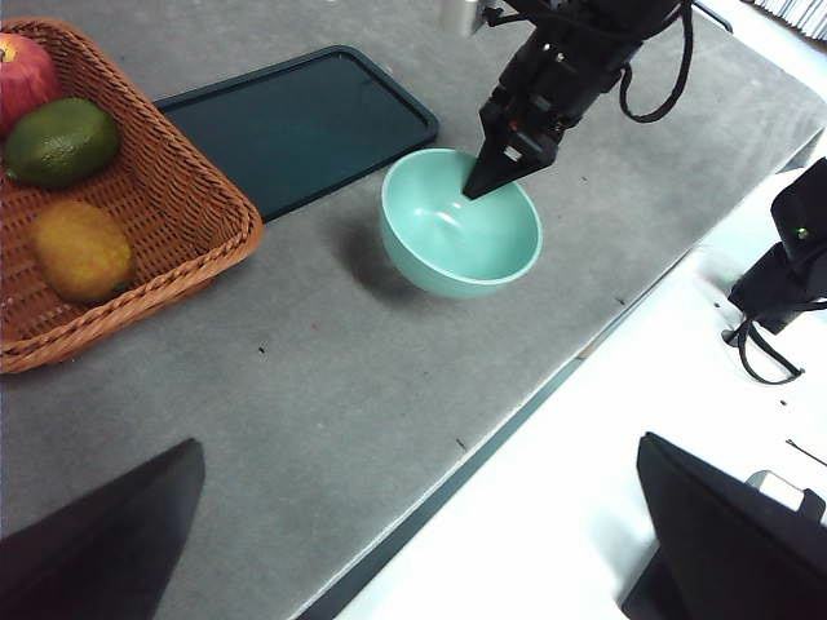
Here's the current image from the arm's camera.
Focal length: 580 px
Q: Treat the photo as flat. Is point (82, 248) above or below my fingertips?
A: above
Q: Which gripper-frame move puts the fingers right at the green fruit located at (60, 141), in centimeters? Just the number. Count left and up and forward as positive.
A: (+26, +4, +32)
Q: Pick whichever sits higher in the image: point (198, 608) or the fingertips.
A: the fingertips
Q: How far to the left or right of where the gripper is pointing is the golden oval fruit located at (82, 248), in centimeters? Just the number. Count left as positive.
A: +22
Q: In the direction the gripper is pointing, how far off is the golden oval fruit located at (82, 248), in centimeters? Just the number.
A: 26
